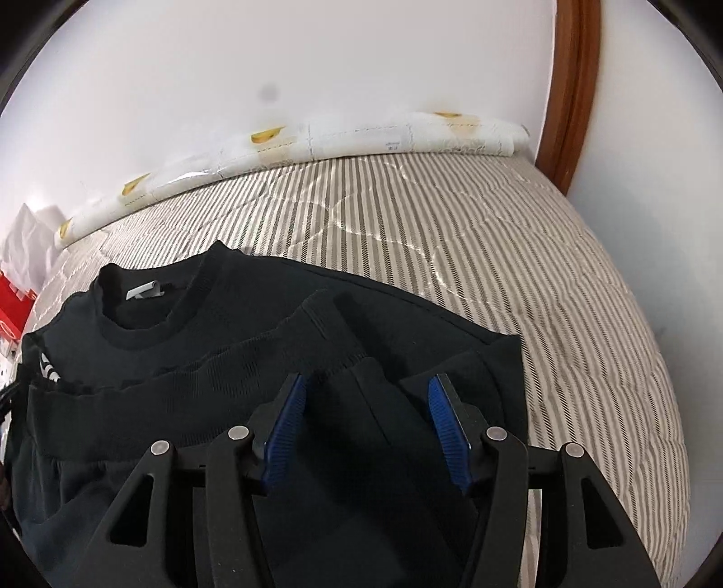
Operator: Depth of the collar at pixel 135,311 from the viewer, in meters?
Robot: Roughly 0.179m.
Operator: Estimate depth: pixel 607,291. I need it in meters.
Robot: Roughly 0.181m.
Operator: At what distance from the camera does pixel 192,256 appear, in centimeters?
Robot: Roughly 21.6cm.
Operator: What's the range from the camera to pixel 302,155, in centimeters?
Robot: Roughly 30.4cm.
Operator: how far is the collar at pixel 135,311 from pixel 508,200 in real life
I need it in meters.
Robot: Roughly 0.377m.
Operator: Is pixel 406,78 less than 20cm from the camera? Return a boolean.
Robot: False
